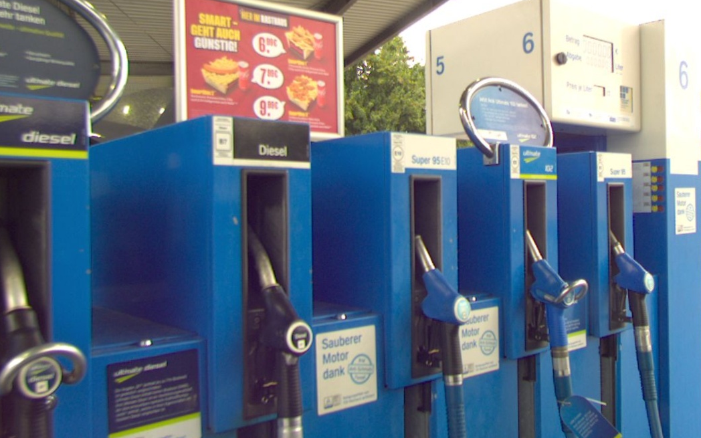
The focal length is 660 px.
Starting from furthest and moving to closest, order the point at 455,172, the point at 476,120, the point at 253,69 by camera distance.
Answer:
the point at 476,120
the point at 455,172
the point at 253,69

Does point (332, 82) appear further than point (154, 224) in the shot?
No

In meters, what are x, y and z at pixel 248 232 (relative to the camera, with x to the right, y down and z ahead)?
(-0.28, 0.04, 1.89)

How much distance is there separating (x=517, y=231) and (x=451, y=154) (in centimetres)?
70

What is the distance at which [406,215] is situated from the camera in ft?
6.27

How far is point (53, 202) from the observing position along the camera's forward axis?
1279 millimetres

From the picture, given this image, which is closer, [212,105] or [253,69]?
[212,105]

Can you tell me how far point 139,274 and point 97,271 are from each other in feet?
0.48

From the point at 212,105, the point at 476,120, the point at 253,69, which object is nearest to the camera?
the point at 212,105

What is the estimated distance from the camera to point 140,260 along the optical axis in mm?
2410

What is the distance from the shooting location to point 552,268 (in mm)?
17396

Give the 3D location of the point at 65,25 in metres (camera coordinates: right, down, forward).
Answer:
(-0.45, -0.29, 1.08)

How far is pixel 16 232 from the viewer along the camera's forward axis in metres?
1.45

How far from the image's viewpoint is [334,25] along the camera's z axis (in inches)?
58.3

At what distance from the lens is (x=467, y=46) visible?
209cm

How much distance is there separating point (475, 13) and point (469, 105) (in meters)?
0.53

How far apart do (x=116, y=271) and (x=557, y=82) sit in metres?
1.59

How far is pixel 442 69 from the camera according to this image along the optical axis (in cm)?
218

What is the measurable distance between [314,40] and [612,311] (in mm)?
9618

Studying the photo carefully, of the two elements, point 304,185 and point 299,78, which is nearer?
point 304,185

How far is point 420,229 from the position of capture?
6.67 feet

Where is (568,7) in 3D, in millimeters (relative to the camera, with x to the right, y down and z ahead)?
(579, -540, 1719)

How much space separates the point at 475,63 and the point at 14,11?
136cm
